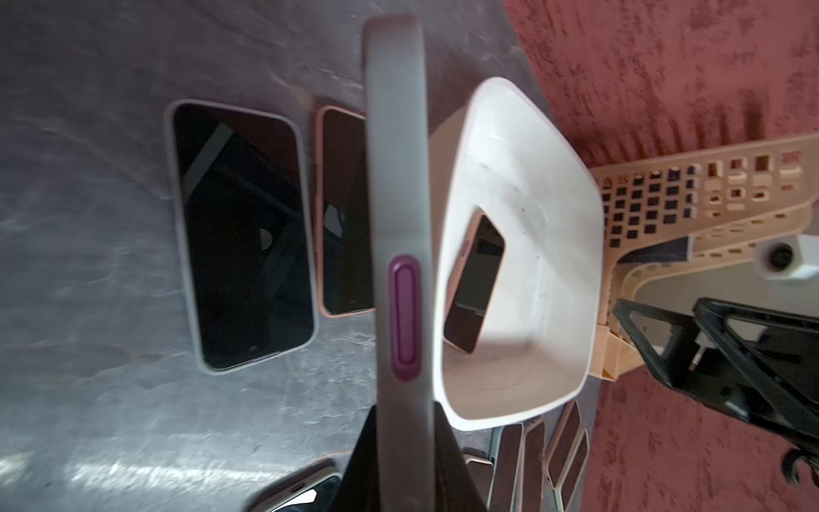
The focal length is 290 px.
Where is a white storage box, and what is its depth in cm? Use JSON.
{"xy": [507, 167], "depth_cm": 38.1}
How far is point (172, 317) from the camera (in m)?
0.16
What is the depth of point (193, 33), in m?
0.17
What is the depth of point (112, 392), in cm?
14.9
